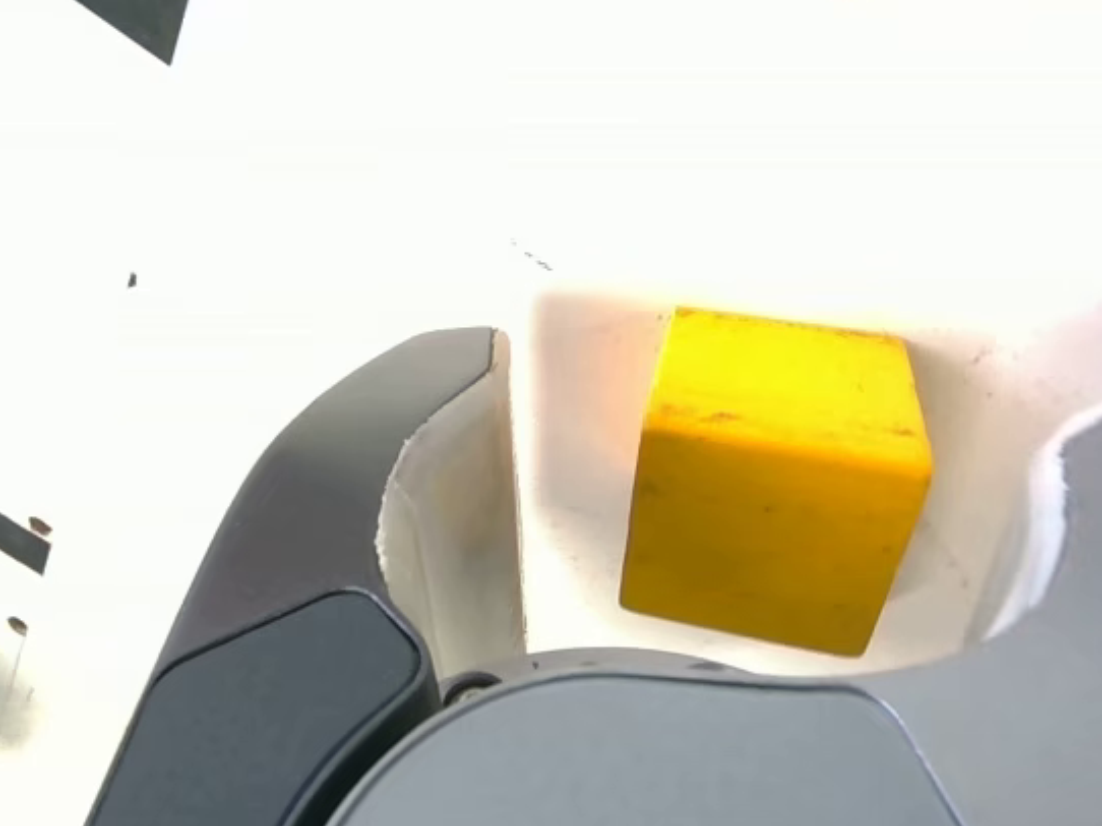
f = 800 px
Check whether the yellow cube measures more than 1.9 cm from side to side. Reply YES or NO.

YES

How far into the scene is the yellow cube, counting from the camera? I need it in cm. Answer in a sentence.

It's roughly 11.6 cm from the lens.

